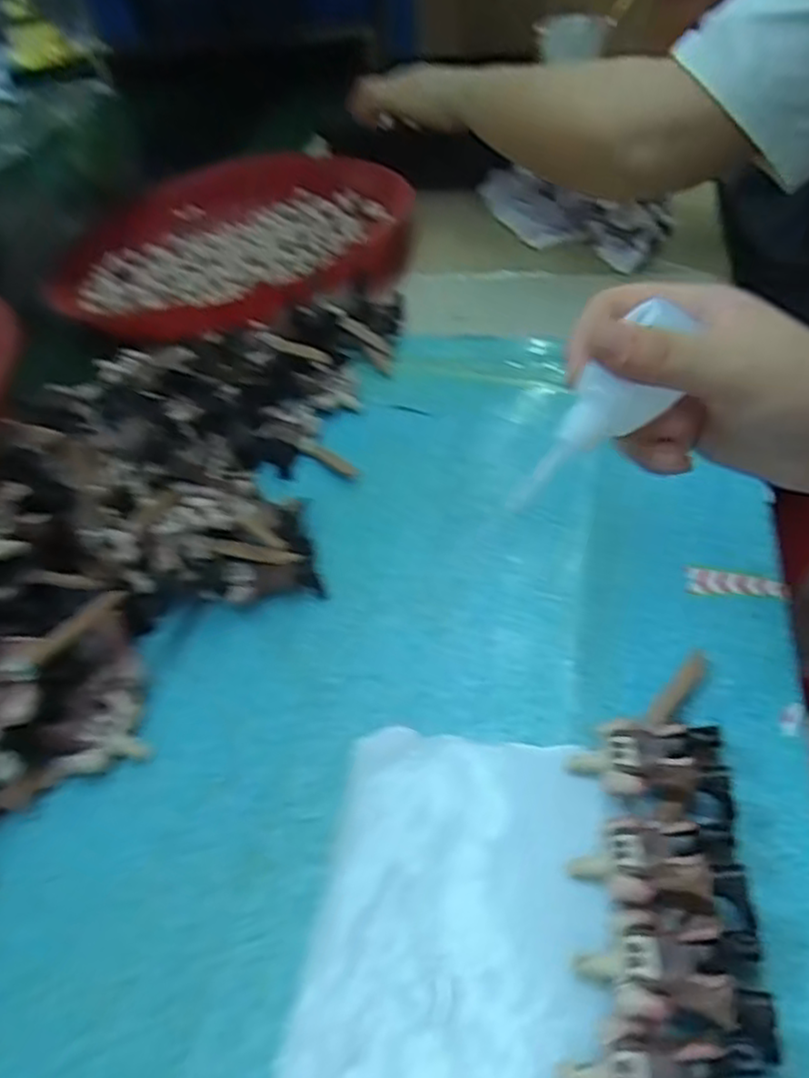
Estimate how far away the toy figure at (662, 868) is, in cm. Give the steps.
Edge pixels: (568, 866), (754, 909)
Physical size: about 6.9 cm
Size in pixels = sqrt((754 - 568)^2 + (909 - 866)^2) = 191 px
Focal length: about 710 px
Depth = focal length * physical size / size in pixels = 710 * 6.9 / 191 = 25.6 cm
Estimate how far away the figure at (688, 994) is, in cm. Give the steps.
Edge pixels: (574, 1067), (768, 1067)
Physical size: about 6.3 cm
Size in pixels = 768 - 574 = 194 px
Depth = focal length * physical size / size in pixels = 710 * 6.3 / 194 = 23.1 cm
